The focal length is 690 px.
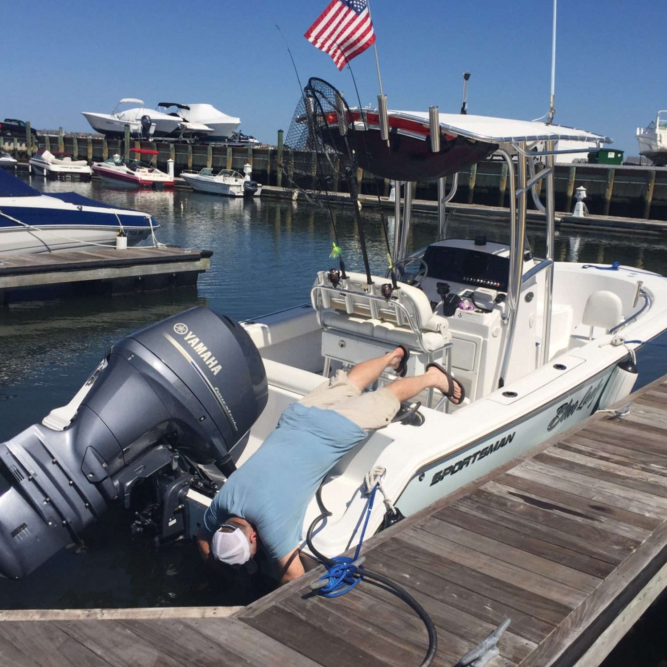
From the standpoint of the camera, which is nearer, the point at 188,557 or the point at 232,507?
the point at 232,507

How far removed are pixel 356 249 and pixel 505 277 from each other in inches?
548

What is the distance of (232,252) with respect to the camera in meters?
17.1

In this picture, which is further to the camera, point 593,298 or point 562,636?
point 593,298

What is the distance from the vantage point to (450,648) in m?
2.57

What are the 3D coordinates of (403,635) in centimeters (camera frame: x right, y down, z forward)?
(27, 116, 264)

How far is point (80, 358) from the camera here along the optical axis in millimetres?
8469

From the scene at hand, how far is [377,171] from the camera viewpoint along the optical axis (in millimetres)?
4918

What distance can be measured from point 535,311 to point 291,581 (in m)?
3.22

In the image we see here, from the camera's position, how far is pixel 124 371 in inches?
142

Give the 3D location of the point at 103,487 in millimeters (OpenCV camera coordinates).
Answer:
(-1144, 766, 3426)

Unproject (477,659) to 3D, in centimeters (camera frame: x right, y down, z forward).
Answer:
(51, 116, 246)

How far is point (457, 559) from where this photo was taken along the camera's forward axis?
314 centimetres

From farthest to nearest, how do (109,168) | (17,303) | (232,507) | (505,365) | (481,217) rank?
1. (109,168)
2. (17,303)
3. (481,217)
4. (505,365)
5. (232,507)

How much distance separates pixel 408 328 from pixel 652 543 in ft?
6.06

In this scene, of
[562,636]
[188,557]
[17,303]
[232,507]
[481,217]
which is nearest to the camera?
[562,636]

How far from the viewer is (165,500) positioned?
11.9ft

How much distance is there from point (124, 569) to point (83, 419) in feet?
4.25

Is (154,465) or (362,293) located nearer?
(154,465)

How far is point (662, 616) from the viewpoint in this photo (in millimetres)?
4379

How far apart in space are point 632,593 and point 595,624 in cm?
38

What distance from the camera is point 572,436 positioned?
181 inches

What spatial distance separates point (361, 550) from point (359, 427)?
65 centimetres
